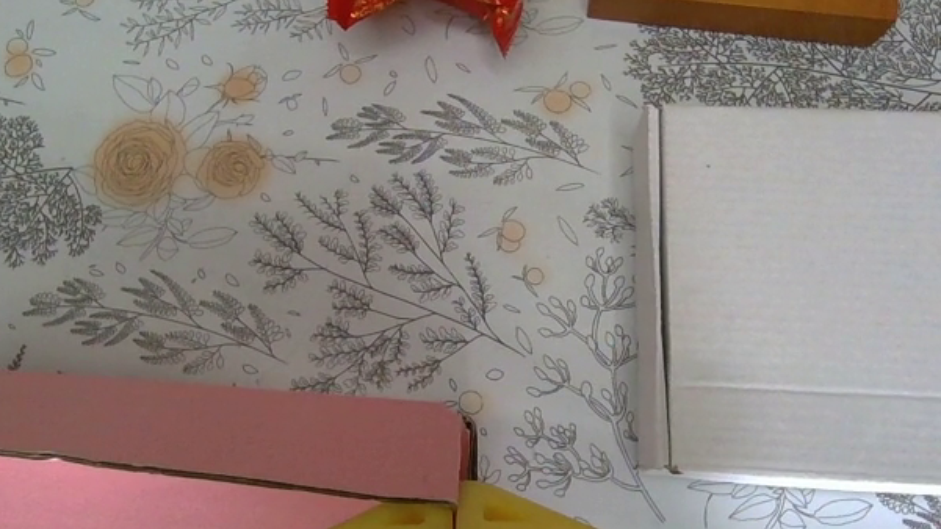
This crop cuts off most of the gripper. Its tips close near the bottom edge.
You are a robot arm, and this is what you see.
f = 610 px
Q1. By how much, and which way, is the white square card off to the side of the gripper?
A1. right: 11.6 centimeters

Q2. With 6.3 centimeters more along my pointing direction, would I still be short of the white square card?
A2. yes

